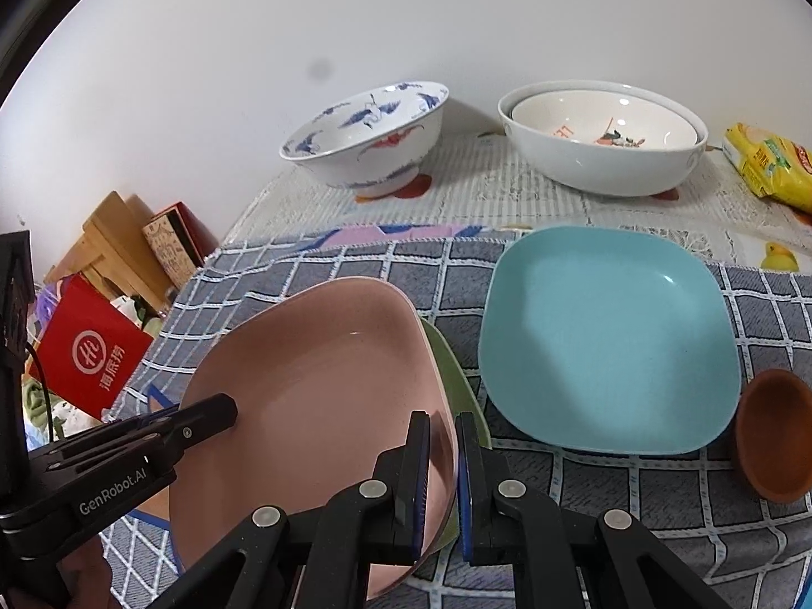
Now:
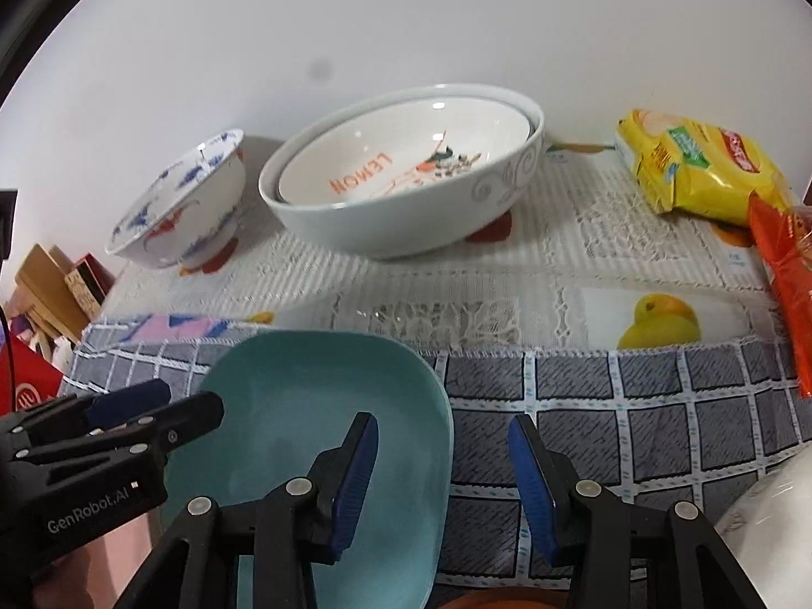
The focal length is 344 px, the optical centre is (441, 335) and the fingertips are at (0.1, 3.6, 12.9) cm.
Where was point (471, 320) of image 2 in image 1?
[685, 241]
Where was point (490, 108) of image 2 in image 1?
[661, 111]
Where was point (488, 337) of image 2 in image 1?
[698, 252]
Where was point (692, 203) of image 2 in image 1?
[781, 192]
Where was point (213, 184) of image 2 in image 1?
[432, 118]
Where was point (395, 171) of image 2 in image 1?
[583, 141]
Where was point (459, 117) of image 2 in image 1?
[635, 112]
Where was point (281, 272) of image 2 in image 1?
[507, 199]
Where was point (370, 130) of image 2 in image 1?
[568, 103]
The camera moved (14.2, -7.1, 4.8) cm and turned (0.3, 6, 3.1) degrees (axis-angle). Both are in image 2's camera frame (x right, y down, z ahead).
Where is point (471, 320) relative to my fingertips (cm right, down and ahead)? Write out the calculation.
In image 1: (685, 241)
Lens distortion: too large to triangulate
Estimated depth ≈ 17.5 cm
Right of the camera = (x - centre x) · depth / focal length = (471 - 441) · 17.5 / 344 = 1.5 cm
Down from the camera = (y - centre y) · depth / focal length = (320 - 335) · 17.5 / 344 = -0.8 cm
From the fingertips = (right, down, depth) - fingertips = (1.5, -0.8, 17.5) - (0.1, 3.6, 12.9) = (1.4, -4.4, 4.6) cm
Would closing now pinch that exact spot? no
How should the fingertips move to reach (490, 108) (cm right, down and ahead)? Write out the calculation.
In image 1: (661, 111)
Lens distortion: too large to triangulate
Estimated depth ≈ 22.4 cm
Right of the camera ≈ 3.8 cm
Down from the camera ≈ -17.7 cm
From the fingertips = (right, down, depth) - fingertips = (3.8, -17.7, 22.4) - (0.1, 3.6, 12.9) = (3.7, -21.3, 9.5) cm
Would closing now pinch that exact spot? no
